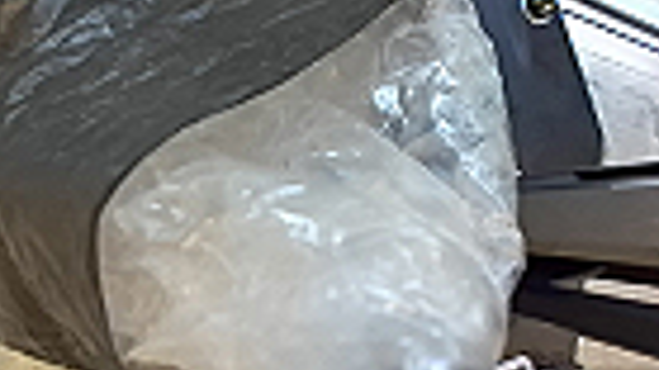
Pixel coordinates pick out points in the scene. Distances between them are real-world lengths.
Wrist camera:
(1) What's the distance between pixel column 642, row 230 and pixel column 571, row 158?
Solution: I get 43.1 centimeters.
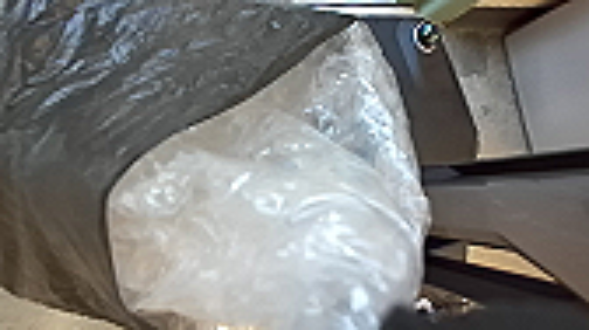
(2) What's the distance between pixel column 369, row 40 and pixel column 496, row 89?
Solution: I get 112.8 centimeters.
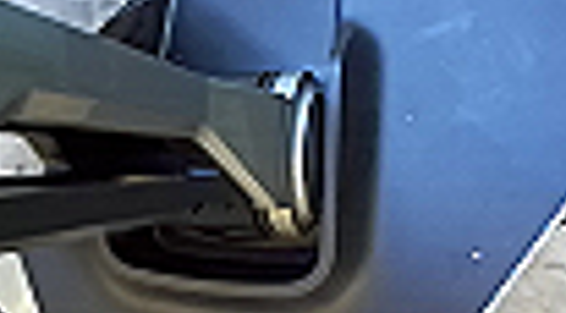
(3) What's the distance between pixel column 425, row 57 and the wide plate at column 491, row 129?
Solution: I get 7.5 centimeters.
